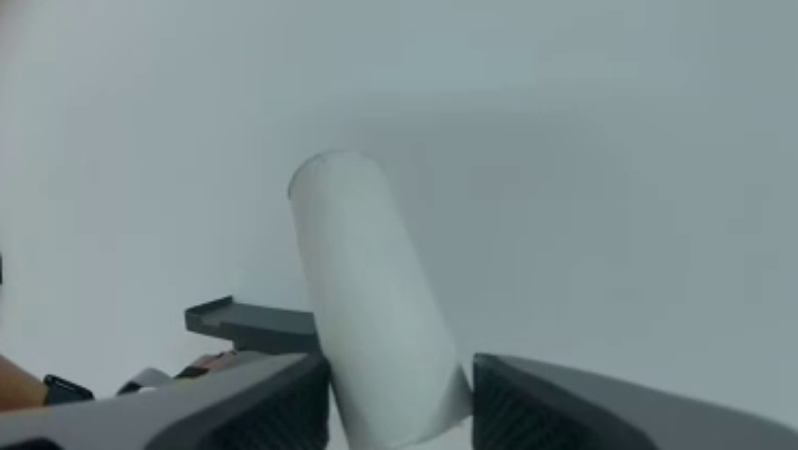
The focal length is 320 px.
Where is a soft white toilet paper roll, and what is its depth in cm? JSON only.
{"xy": [403, 390], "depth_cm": 9.4}
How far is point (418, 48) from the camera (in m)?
0.374
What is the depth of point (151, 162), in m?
0.437
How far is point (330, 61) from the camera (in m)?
0.393
